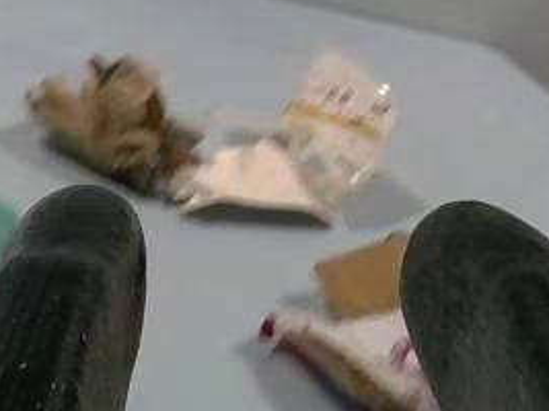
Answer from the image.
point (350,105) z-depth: 46.8 centimeters
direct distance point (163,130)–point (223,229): 6.0 centimeters
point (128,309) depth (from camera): 8.8 centimeters
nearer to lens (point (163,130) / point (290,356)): point (290,356)
